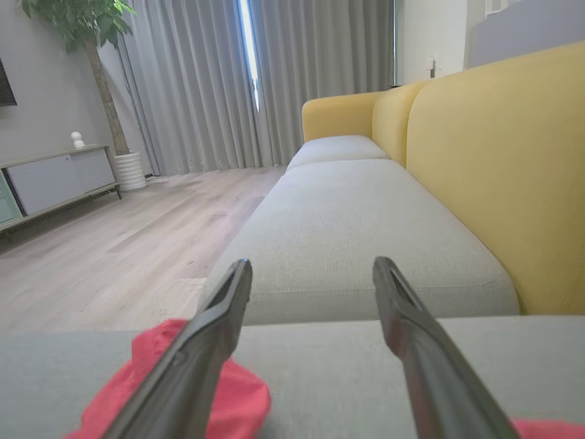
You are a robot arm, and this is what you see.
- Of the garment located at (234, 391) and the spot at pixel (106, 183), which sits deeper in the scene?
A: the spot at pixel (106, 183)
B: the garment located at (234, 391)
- A
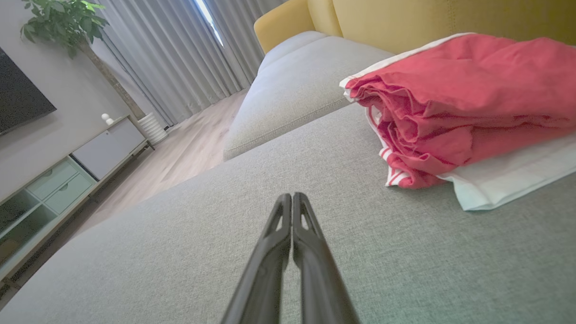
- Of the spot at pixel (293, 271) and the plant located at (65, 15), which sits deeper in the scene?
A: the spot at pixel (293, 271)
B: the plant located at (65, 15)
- B
